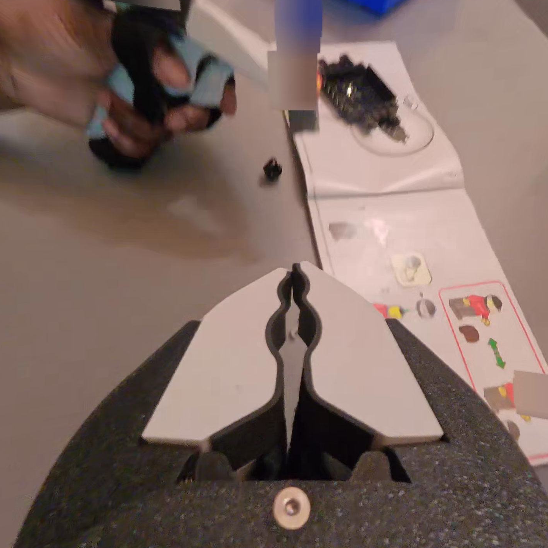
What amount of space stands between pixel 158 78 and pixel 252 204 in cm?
8.9

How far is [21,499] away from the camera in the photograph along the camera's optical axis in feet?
0.495

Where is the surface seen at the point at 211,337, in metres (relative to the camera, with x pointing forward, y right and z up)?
(0.090, -0.017, -0.018)

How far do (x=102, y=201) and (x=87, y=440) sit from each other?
199mm

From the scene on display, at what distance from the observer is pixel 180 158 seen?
247 mm

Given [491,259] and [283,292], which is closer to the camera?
[283,292]

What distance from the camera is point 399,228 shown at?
0.732ft

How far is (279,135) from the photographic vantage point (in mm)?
261

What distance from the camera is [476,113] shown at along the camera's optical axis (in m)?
0.281

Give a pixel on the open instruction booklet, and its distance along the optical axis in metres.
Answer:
(388,210), 0.230 metres

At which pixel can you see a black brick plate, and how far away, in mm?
[360,93], 285 mm

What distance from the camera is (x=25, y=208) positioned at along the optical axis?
223mm

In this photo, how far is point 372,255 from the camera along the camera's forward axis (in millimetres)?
212

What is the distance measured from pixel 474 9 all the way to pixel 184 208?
40.9 cm

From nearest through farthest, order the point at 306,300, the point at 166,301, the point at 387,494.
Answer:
1. the point at 387,494
2. the point at 306,300
3. the point at 166,301

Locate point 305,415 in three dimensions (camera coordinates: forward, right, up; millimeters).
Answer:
(71, 8, -33)

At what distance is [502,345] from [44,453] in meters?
0.264

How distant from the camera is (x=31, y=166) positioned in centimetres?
23.9

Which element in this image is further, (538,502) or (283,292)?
(283,292)
